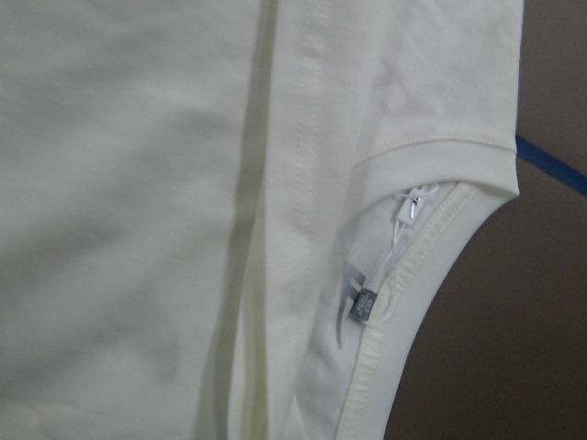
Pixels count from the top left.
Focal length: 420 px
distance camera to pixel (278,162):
18.0 cm
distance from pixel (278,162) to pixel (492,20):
12.6 cm
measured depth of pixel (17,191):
15.4 cm
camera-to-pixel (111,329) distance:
16.6 cm
